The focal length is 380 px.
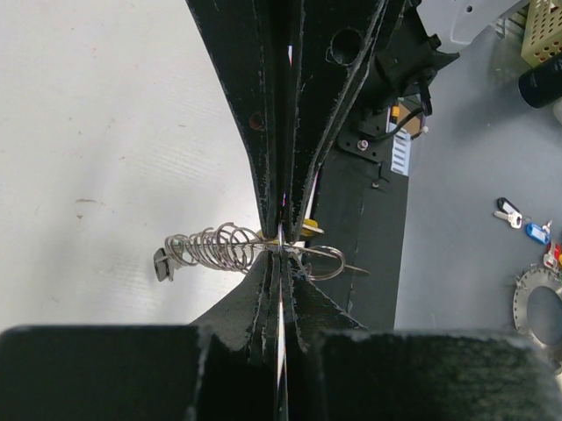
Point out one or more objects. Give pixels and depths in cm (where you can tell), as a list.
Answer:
- keyring (327, 262)
- metal disc (545, 311): 56.0 cm

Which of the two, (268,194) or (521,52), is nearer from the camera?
(268,194)

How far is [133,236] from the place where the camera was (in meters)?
0.377

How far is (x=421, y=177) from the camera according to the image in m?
0.531

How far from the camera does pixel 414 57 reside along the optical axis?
0.416 meters

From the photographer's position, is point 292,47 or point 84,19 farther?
point 84,19

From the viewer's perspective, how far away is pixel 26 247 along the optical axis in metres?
0.342

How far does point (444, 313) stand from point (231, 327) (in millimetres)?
487

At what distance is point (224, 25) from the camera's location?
0.317 ft

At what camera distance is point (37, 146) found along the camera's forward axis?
0.364m

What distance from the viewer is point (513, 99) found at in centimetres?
64.6

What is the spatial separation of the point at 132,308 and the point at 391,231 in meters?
0.317

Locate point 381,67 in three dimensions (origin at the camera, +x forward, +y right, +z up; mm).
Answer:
(454, 120, 170)

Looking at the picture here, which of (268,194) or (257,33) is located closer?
(257,33)

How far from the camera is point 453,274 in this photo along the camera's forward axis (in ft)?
1.681

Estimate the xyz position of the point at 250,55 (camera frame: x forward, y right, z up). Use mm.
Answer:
(101, -8, 41)

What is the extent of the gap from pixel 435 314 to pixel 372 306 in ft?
0.320

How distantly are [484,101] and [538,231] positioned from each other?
227 millimetres
